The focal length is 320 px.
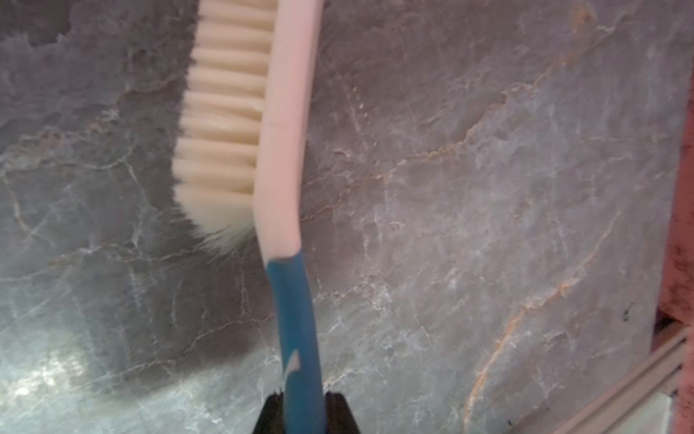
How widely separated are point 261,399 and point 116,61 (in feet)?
0.39

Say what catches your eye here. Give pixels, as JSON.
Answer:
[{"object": "white-bristled brush", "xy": [284, 97]}]

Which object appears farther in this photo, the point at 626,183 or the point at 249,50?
the point at 626,183

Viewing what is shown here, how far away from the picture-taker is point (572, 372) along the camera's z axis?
0.26 meters

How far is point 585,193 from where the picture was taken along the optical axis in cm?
22.3

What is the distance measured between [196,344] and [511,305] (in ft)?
0.58

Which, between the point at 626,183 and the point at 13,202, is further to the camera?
the point at 626,183

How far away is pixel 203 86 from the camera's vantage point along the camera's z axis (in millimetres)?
94

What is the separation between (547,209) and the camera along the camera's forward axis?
204 mm

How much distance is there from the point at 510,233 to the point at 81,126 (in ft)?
0.65

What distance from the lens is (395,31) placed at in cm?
13.1

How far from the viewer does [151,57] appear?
87 millimetres

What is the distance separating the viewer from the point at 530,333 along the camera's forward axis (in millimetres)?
217

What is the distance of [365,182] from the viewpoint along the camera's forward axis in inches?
5.26

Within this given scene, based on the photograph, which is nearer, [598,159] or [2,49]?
[2,49]

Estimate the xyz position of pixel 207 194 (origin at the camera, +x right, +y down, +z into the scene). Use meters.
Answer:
(-0.044, -0.007, 0.097)

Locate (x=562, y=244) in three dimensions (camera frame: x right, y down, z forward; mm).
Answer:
(131, 16, 220)
